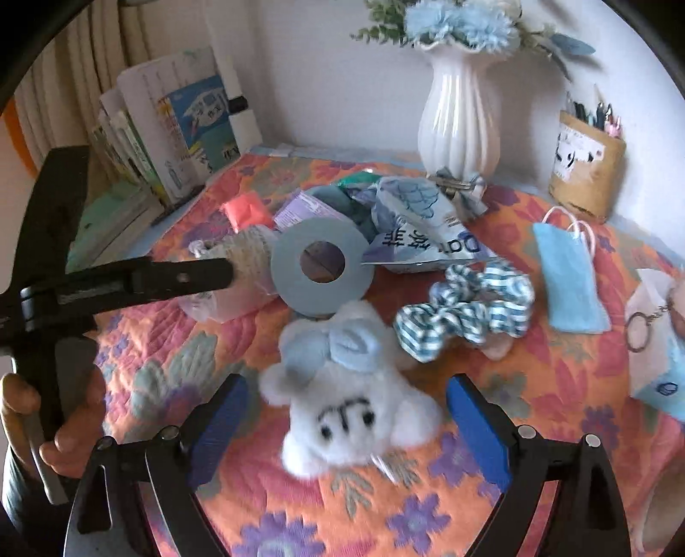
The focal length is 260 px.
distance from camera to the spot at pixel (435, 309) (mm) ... 125
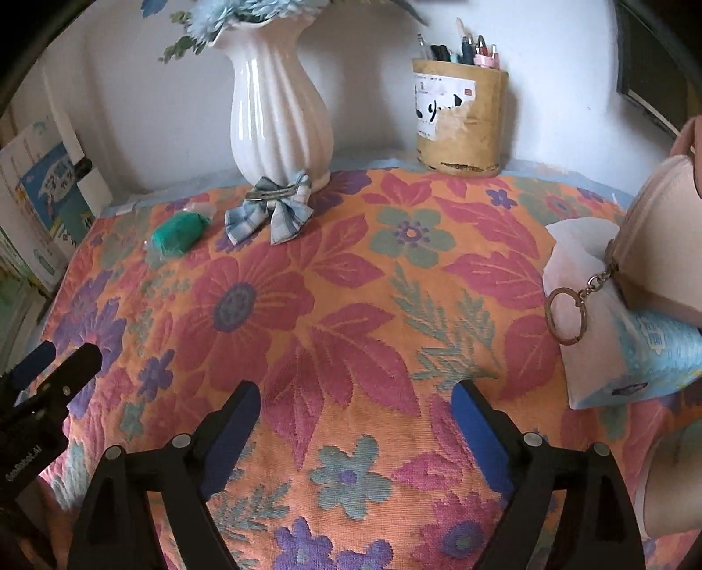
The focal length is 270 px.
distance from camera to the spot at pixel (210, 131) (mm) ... 268
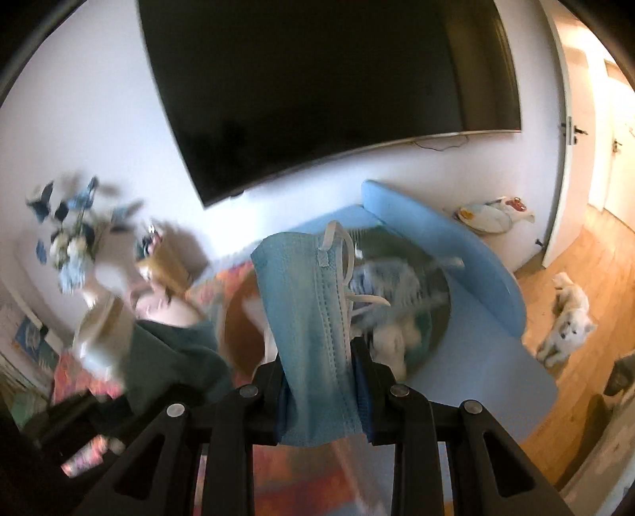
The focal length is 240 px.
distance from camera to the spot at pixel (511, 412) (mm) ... 182
